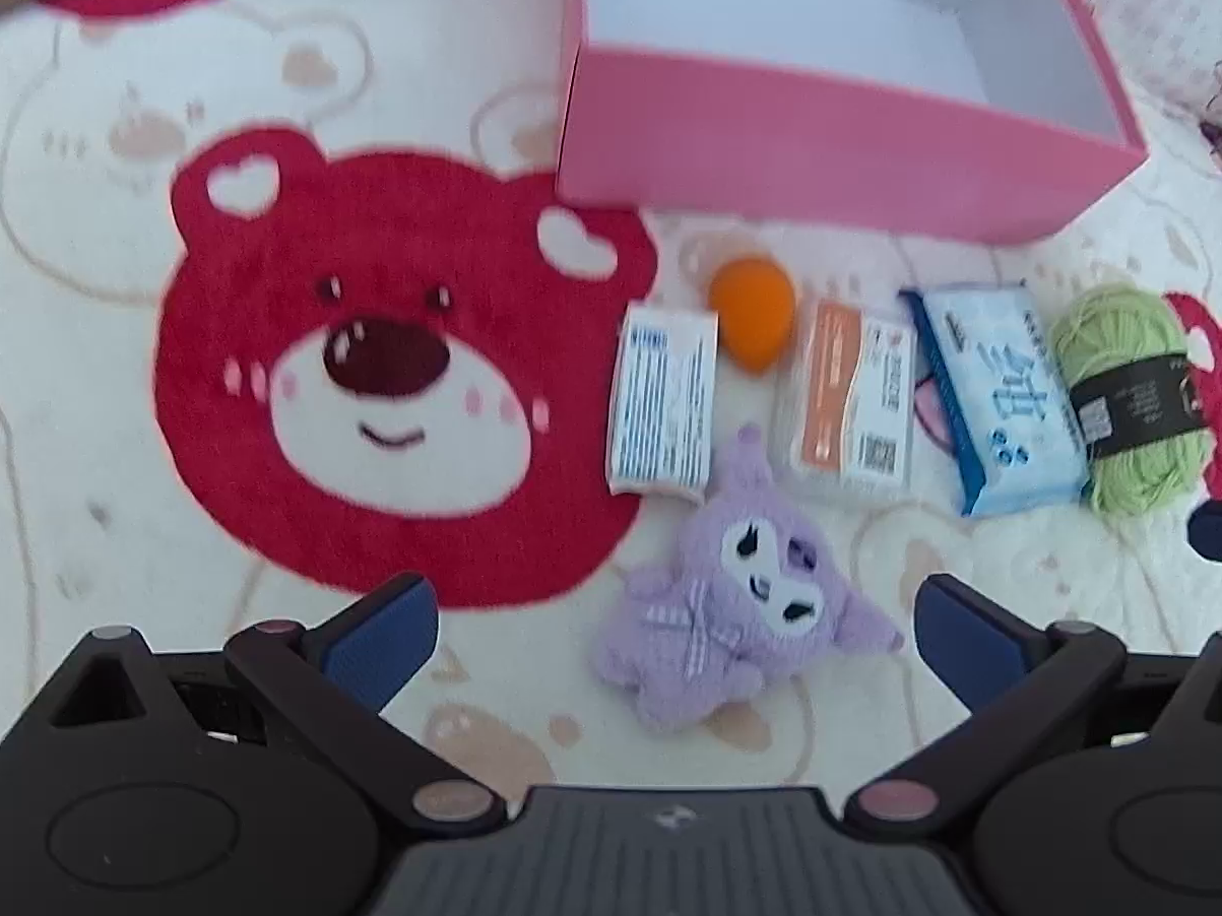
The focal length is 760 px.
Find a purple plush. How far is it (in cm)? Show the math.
Position in the image: (734, 601)
Edge pixels: (611, 684), (822, 536)
Apparent size = √((822 − 611)² + (684 − 536)²) = 258 px
Real size ≈ 10.0 cm
Depth = focal length × real size / apparent size = 760 × 10.0 / 258 = 29.5 cm
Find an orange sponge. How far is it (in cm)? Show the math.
Position in the image: (754, 312)
Edge pixels: (739, 258), (773, 366)
Apparent size = √((773 − 739)² + (366 − 258)²) = 113 px
Real size ≈ 5.1 cm
Depth = focal length × real size / apparent size = 760 × 5.1 / 113 = 34.3 cm
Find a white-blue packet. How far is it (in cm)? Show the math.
Position in the image: (663, 408)
Edge pixels: (610, 398), (713, 405)
Apparent size = √((713 − 610)² + (405 − 398)²) = 103 px
Real size ≈ 4.3 cm
Depth = focal length × real size / apparent size = 760 × 4.3 / 103 = 31.7 cm
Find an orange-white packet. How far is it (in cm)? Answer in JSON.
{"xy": [852, 411], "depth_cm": 31.9}
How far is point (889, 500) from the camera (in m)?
0.321
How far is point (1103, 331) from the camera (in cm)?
33.9
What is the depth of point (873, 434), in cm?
31.7
